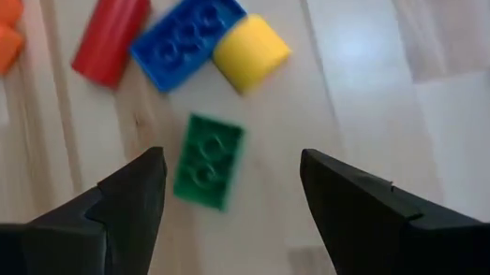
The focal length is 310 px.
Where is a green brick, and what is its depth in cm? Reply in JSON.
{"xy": [208, 161], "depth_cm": 16.7}
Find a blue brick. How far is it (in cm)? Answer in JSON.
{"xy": [188, 32], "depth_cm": 17.1}
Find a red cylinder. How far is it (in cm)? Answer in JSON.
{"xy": [111, 30], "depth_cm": 17.5}
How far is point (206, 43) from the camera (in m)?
0.167
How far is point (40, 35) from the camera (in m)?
0.216
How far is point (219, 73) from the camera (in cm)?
18.6
